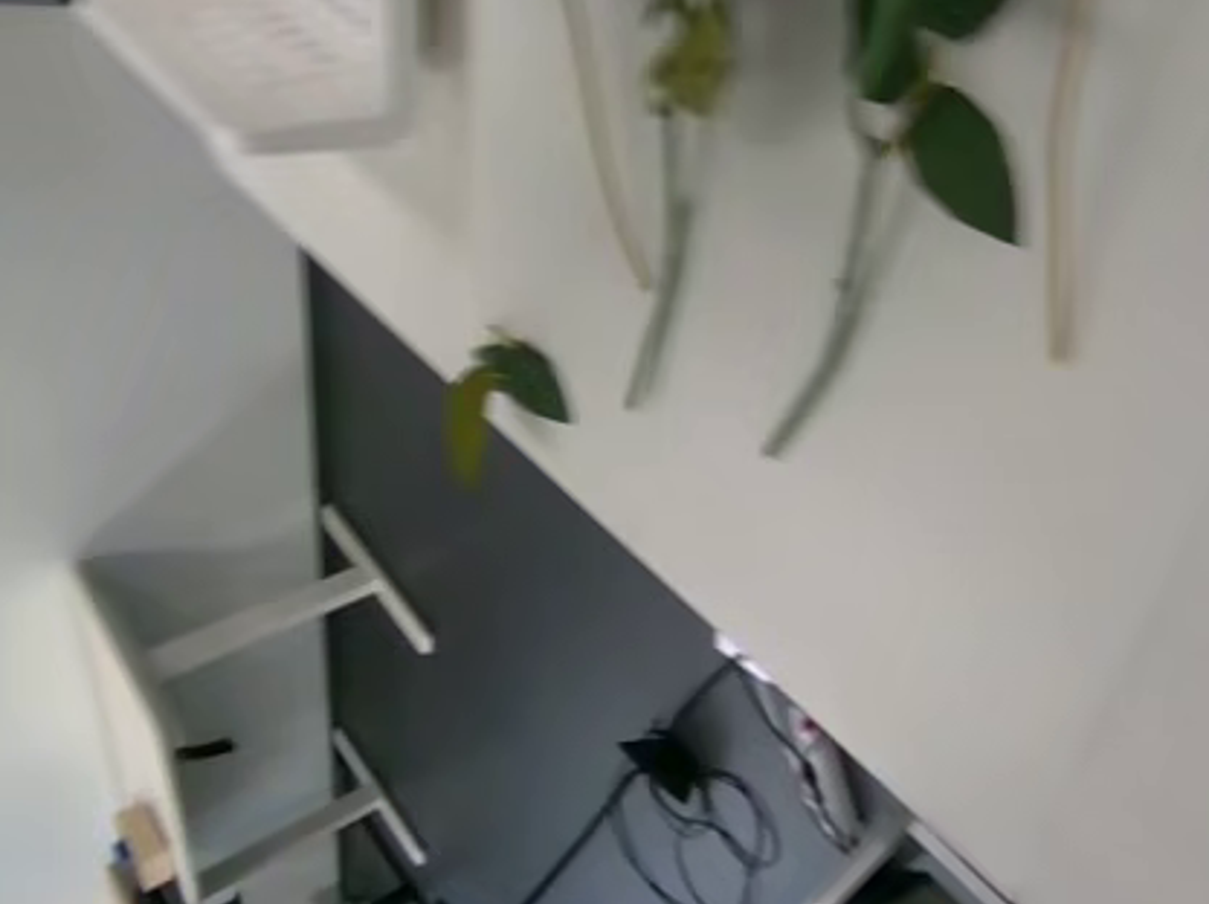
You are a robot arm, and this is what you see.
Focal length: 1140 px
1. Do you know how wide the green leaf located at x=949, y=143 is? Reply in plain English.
The width across the green leaf located at x=949, y=143 works out to 2.8 cm.
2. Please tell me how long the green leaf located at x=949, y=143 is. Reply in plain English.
A ruler laid along the green leaf located at x=949, y=143 would read about 4.7 cm.
